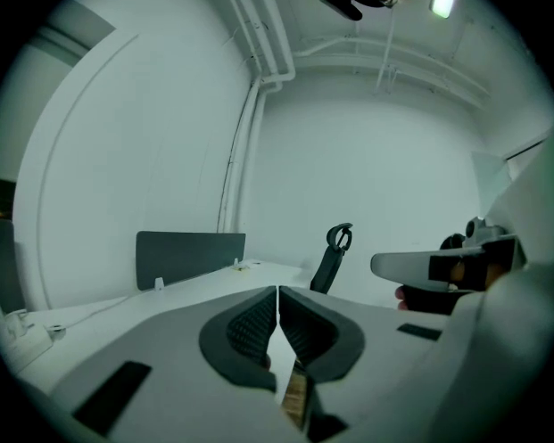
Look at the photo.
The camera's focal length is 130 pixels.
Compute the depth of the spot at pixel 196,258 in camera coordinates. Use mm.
647
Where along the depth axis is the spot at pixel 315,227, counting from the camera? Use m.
1.197
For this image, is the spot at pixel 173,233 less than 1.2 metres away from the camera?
yes
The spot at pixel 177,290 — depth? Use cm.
48.4
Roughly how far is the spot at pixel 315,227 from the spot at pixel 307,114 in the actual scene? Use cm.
130.4
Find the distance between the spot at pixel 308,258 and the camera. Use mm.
1184
